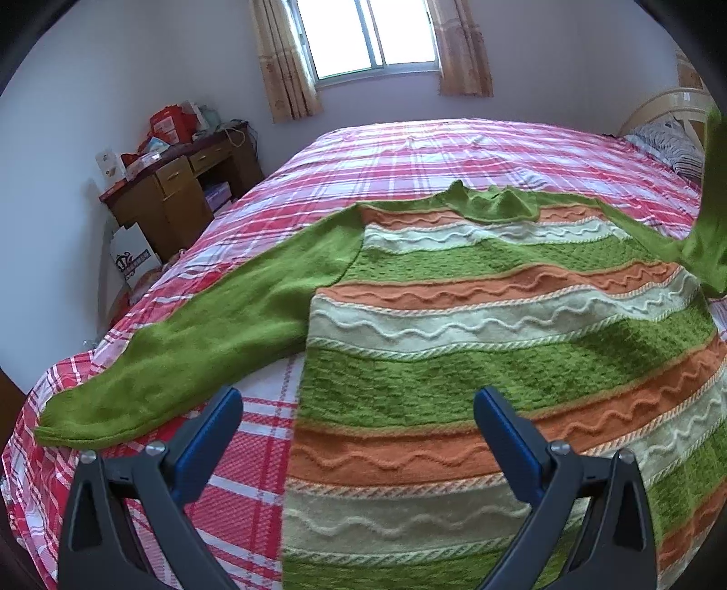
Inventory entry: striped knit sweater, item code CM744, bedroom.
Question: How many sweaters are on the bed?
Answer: One sweater

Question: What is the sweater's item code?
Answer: The sweater's item code is CM744.

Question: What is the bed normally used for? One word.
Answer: Sleeping

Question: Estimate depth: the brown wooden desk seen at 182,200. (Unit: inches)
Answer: 49.5 inches

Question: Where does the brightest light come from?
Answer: The window at the back

